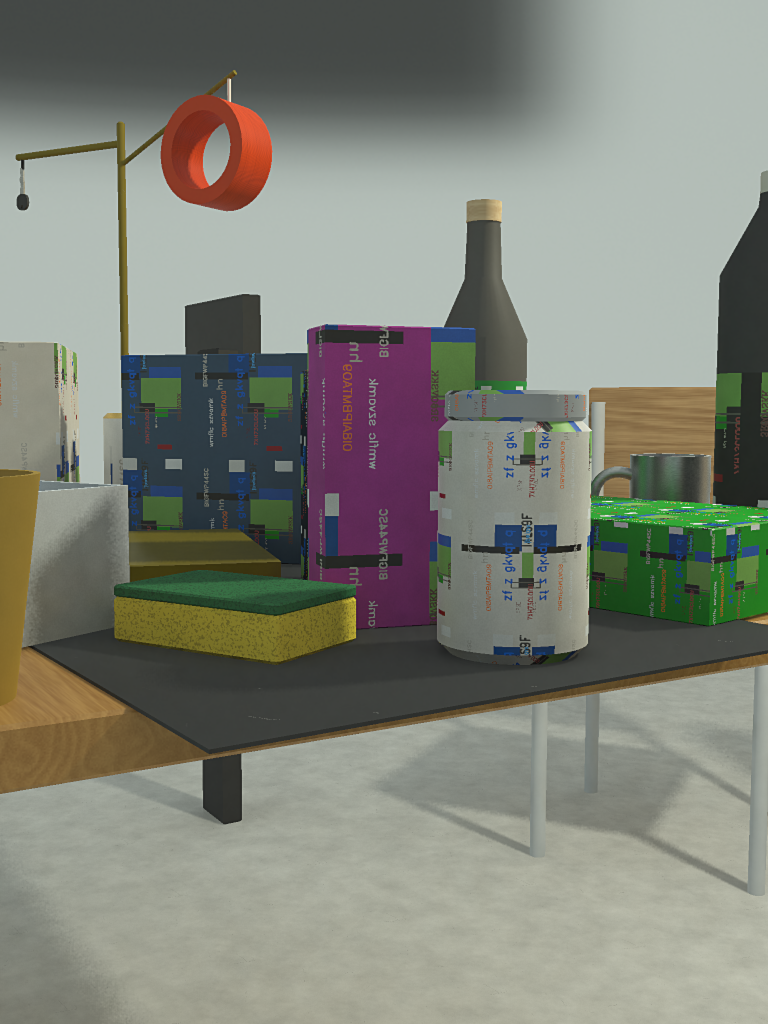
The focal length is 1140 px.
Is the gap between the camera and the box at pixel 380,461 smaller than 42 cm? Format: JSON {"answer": false}
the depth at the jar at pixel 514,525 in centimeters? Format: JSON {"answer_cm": 54.5}
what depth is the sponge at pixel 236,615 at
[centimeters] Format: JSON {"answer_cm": 56.4}
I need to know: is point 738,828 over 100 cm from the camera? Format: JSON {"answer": true}
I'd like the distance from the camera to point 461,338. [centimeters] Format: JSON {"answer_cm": 64.8}
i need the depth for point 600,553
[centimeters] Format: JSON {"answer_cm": 70.9}
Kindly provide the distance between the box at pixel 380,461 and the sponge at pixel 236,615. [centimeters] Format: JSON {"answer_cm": 13.1}
